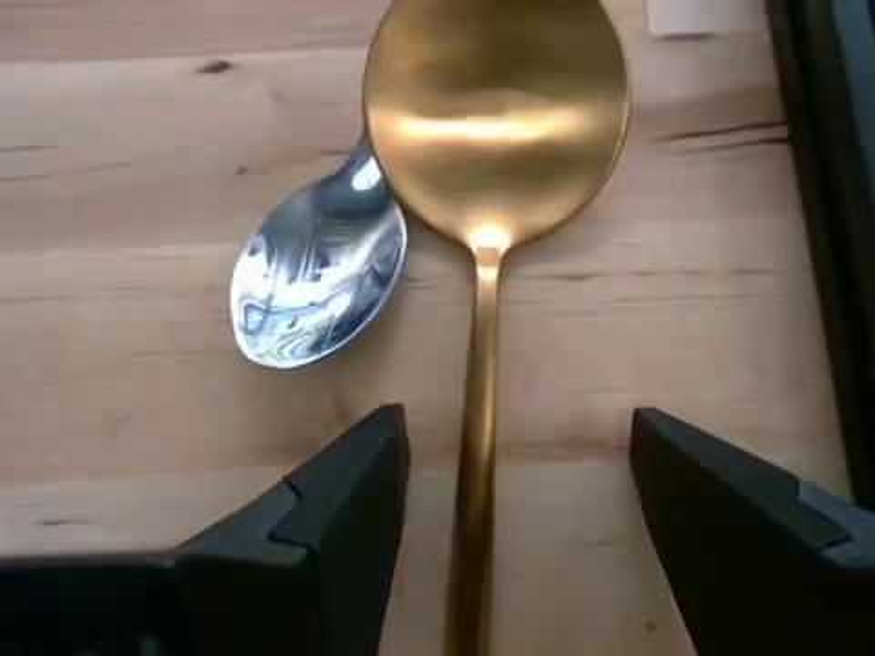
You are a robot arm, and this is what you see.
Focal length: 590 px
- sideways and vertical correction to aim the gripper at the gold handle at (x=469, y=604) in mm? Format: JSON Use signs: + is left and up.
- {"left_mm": 12, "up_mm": -25}
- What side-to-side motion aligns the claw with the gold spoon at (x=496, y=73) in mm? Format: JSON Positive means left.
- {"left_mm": 7}
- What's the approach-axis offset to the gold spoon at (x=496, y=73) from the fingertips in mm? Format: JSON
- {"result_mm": 24}
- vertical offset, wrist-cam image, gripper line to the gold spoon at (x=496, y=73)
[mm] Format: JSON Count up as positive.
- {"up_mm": 61}
